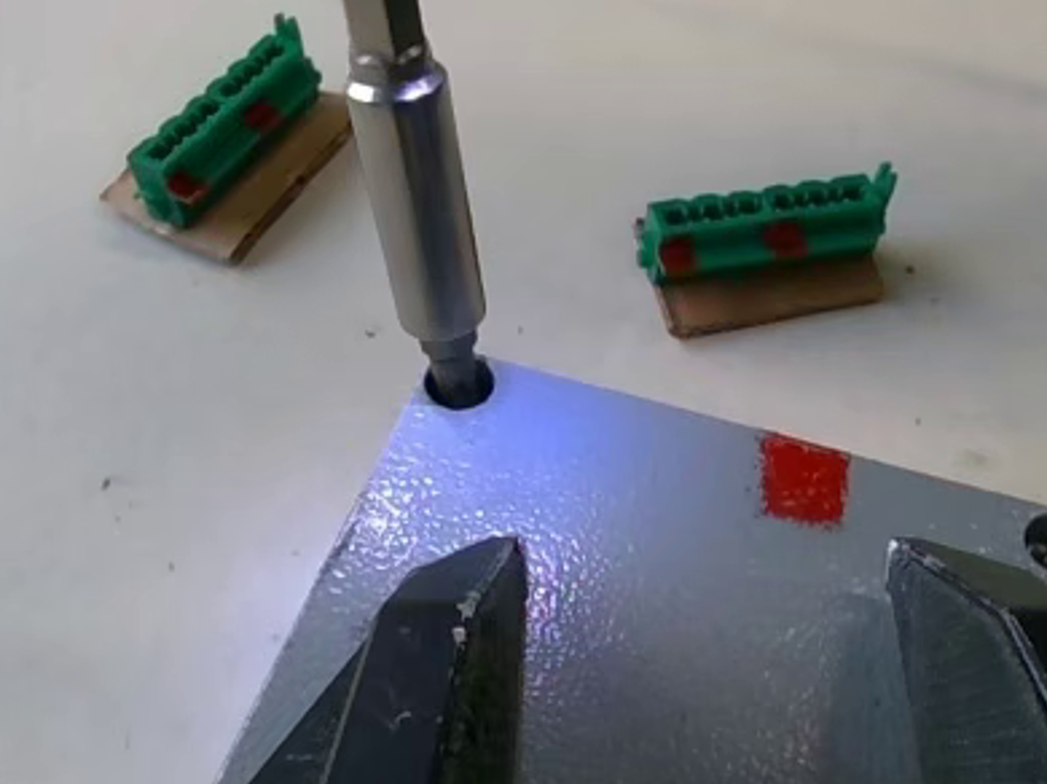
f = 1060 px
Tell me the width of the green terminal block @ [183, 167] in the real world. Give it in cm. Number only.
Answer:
1.4
